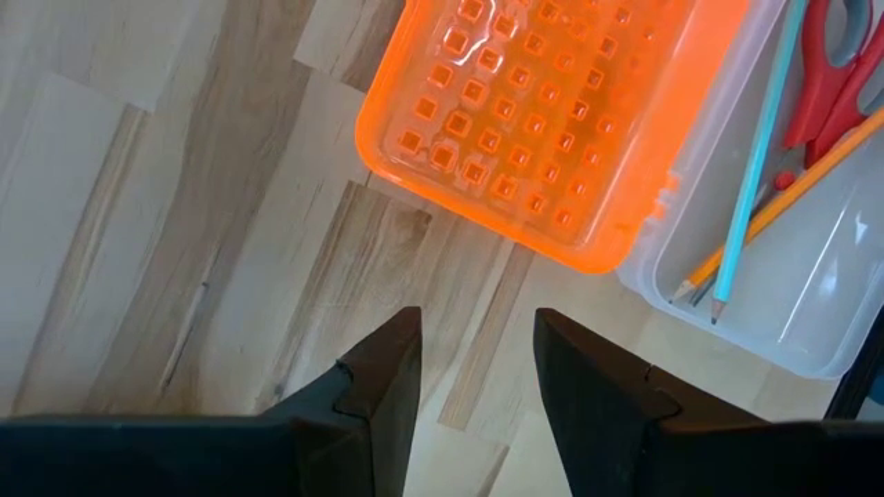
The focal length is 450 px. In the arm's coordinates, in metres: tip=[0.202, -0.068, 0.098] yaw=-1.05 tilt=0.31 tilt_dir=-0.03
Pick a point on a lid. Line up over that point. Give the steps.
Lid: pixel (535, 98)
Spot straight below the gripper: (428, 272)
Gap right in the image ≈ 0.052 m
Gap up in the image ≈ 0.085 m
Image right, in the arm's axes = (cos(yaw), sin(yaw)) = (cos(-1.05), sin(-1.05)) = (0.498, -0.867)
Image up, in the arm's axes = (-sin(yaw), cos(yaw)) = (0.867, 0.498)
Move = gap right × image right + gap up × image up = 0.052 × (0.498, -0.867) + 0.085 × (0.867, 0.498) = (0.100, -0.003) m
Goal = tip + move = (0.202, -0.068) + (0.100, -0.003) = (0.302, -0.071) m
Length of the move = √(0.100² + (-0.003)²) = 0.100 m
Lined up already (within 0.02 m)? 0.100 ≥ 0.02, so no
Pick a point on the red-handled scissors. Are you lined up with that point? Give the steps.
Red-handled scissors: pixel (830, 115)
Spot straight below the gripper: (428, 272)
Gap right in the image ≈ 0.212 m
Gap up in the image ≈ 0.081 m
Image right, in the arm's axes = (cos(yaw), sin(yaw)) = (cos(-1.05), sin(-1.05)) = (0.498, -0.867)
Image up, in the arm's axes = (-sin(yaw), cos(yaw)) = (0.867, 0.498)
Move = gap right × image right + gap up × image up = 0.212 × (0.498, -0.867) + 0.081 × (0.867, 0.498) = (0.176, -0.143) m
Goal = tip + move = (0.202, -0.068) + (0.176, -0.143) = (0.378, -0.211) m
Length of the move = √(0.176² + (-0.143)²) = 0.227 m
Lined up (within 0.02 m)? 0.227 ≥ 0.02, so no
